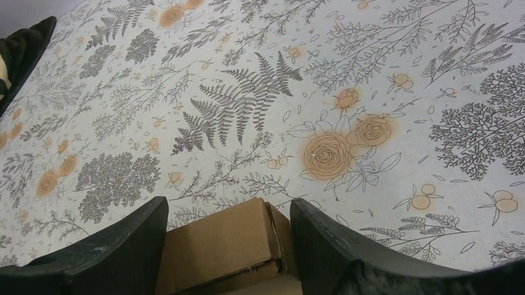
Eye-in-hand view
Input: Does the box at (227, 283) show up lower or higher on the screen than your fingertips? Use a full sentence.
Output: The box at (227, 283) is lower in the image.
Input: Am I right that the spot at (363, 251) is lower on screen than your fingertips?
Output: Yes.
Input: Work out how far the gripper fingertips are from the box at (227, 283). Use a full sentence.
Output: Measured from the fingertips, the box at (227, 283) is 3.6 centimeters away.
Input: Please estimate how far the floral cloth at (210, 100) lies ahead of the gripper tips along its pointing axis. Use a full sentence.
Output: The floral cloth at (210, 100) lies ahead of the gripper tips, along the gripper axis, by 19.7 centimeters.
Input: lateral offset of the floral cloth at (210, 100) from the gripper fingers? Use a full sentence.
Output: Laterally, the floral cloth at (210, 100) lies away from the gripper tips by 2.3 centimeters to the left.
